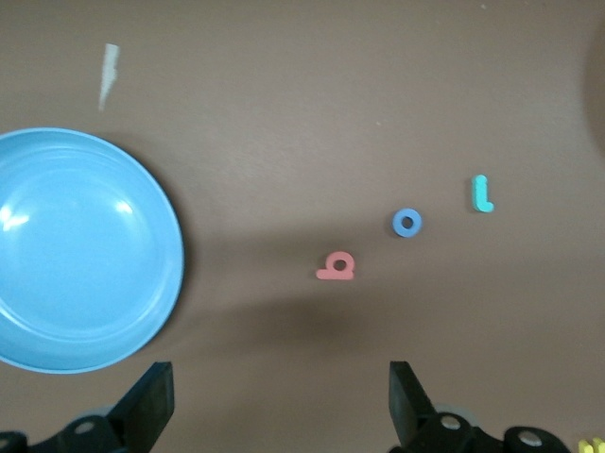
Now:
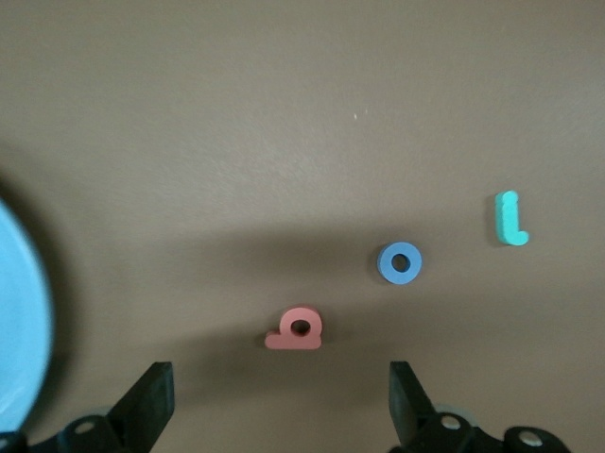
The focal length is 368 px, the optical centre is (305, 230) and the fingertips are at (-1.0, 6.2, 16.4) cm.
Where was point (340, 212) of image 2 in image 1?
[367, 188]
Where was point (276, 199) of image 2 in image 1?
[324, 179]
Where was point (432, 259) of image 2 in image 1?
[428, 220]
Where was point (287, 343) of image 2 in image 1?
[331, 274]
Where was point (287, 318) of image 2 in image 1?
[331, 258]
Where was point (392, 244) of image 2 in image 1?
[402, 210]
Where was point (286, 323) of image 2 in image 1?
[330, 261]
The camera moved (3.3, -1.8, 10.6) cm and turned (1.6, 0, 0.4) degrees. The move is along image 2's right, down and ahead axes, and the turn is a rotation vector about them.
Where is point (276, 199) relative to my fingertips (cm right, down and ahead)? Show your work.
In image 1: (324, 179)
Lens distortion: small
Corrected for the turn = (324, 179) rotated by (-1.6, 0, -0.4) degrees = (324, 189)
Shift in x = 324 - 276 = 48 px
Pixels from centre = 324 - 305 = 19 px
Depth = (focal length * move right - pixels from centre * move ahead) / shift = (368 * 3.3 - 19 * 10.6) / 48 = (1214.4 - 201.4) / 48 = 1013 / 48 = 21.1 cm
Right of the camera = (x - centre x) * depth / focal length = (276 - 305) * 21.1 / 368 = -1.7 cm
Down from the camera = (y - centre y) * depth / focal length = (199 - 230) * 21.1 / 368 = -1.8 cm
Offset = (right, down, depth) - fingertips = (-1.7, -1.8, 21.1) - (-1.0, 6.2, 16.4) = (-0.7, -8.0, 4.7) cm
Between the fingers? no
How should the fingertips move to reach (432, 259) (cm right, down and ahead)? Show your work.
In image 1: (428, 220)
Lens distortion: small
Corrected for the turn = (428, 220) rotated by (-1.6, 0, -0.4) degrees = (428, 229)
Shift in y = 229 - 259 = -30 px
Pixels from centre = 229 - 230 = -1 px
Depth = (focal length * move down - pixels from centre * move ahead) / shift = (368 * (-1.8) - (-1) * 10.6) / (-30) = (-662.4 - (-10.6)) / (-30) = -651.8 / (-30) = 21.7 cm
Right of the camera = (x - centre x) * depth / focal length = (432 - 305) * 21.7 / 368 = 7.5 cm
Down from the camera = (y - centre y) * depth / focal length = (259 - 230) * 21.7 / 368 = 1.7 cm
Offset = (right, down, depth) - fingertips = (7.5, 1.7, 21.7) - (-1.0, 6.2, 16.4) = (8.5, -4.5, 5.3) cm
Between the fingers? no
